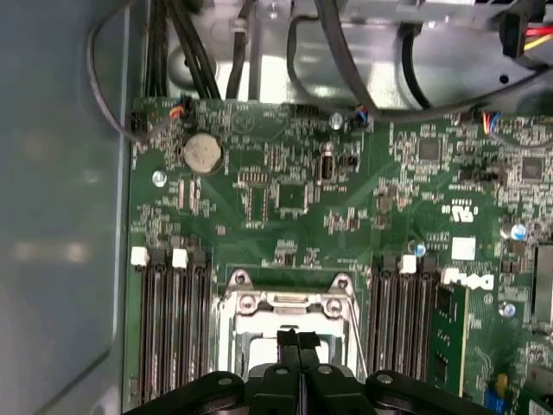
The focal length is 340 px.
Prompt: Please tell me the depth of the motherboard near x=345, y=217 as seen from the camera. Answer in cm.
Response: 18.7 centimeters

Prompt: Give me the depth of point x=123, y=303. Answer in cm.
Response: 18.5 centimeters

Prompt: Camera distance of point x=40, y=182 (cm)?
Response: 11.8 centimeters

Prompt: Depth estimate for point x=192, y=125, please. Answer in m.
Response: 0.185 meters

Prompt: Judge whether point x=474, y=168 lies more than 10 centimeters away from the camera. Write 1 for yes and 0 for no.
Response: 1

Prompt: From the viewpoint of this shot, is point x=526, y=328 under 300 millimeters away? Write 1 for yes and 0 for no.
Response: 1

